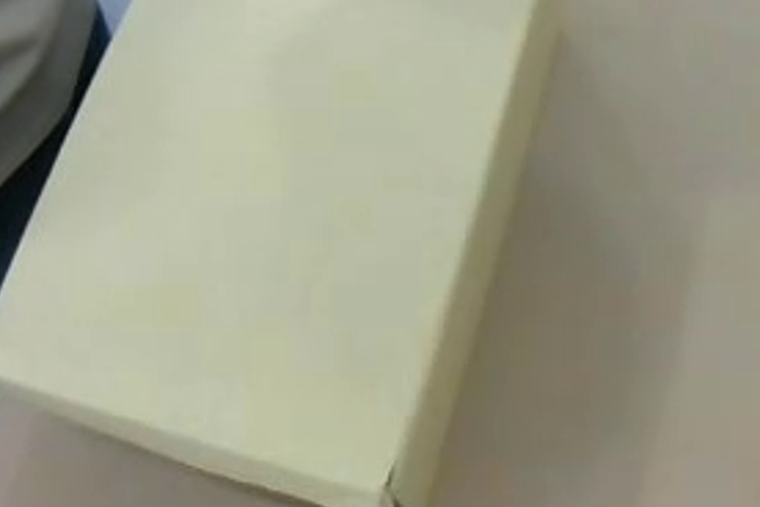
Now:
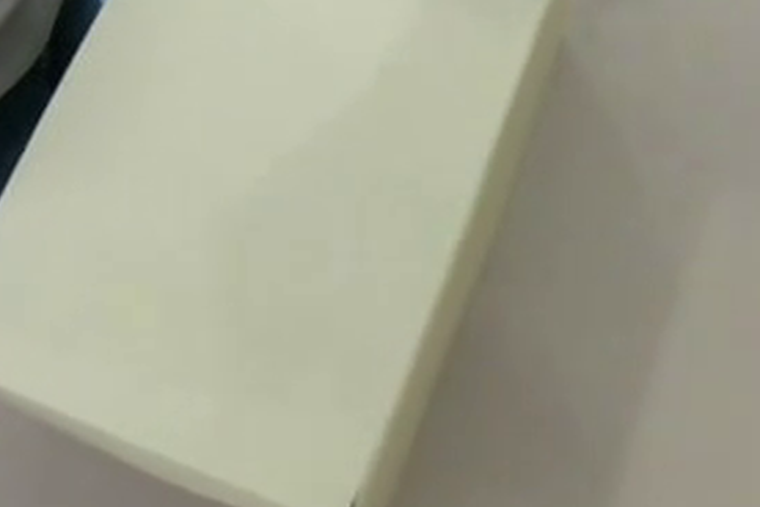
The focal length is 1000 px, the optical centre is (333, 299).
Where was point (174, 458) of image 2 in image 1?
[214, 445]
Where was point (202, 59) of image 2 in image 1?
[213, 72]
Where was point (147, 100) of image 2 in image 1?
[164, 114]
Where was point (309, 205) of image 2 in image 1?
[326, 196]
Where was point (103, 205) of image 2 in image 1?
[129, 215]
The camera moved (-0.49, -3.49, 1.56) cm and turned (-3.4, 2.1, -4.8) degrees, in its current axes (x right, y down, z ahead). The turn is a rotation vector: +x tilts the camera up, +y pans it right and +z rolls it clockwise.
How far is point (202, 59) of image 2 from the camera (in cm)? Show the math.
In image 1: (213, 72)
Lens distortion: small
With the camera's turn undone = (213, 72) rotated by (3.4, -2.1, 4.8) degrees = (196, -4)
Parallax in y = -4 - 59 = -63 px
Pixels from centre = -4 - 299 = -303 px
Depth = (focal length * move down - pixels from centre * move ahead) / parallax = (1000 * (-3.49) - (-303) * 1.56) / (-63) = (-3490 - (-472.68)) / (-63) = -3017.32 / (-63) = 47.9 cm
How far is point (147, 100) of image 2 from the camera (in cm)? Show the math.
In image 1: (164, 114)
Lens distortion: small
With the camera's turn undone = (164, 114) rotated by (3.4, -2.1, 4.8) degrees = (143, 35)
Parallax in y = 35 - 100 = -65 px
Pixels from centre = 35 - 299 = -264 px
Depth = (focal length * move down - pixels from centre * move ahead) / parallax = (1000 * (-3.49) - (-264) * 1.56) / (-65) = (-3490 - (-411.84)) / (-65) = -3078.16 / (-65) = 47.4 cm
